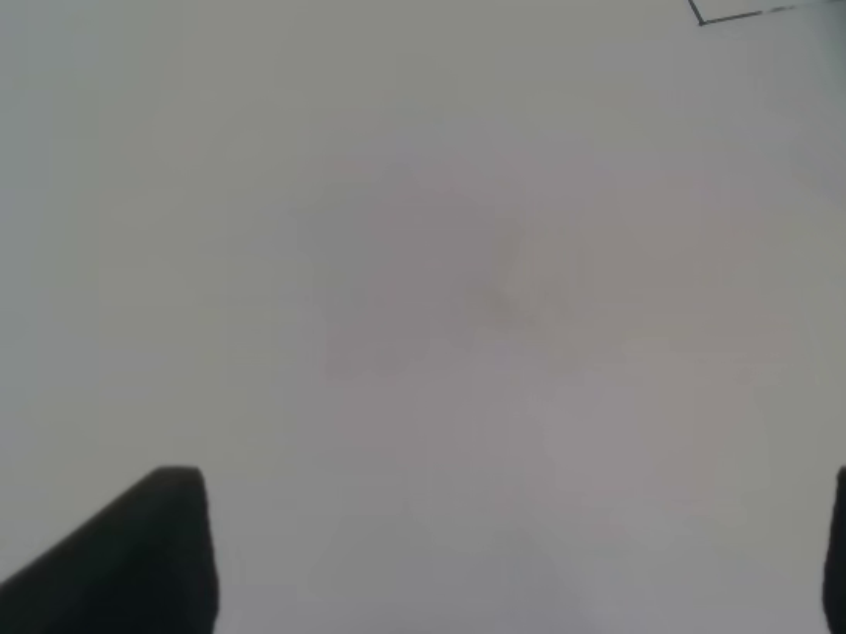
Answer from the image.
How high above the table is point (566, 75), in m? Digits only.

0.000

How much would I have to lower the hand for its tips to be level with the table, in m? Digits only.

0.226

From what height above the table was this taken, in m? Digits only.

0.344

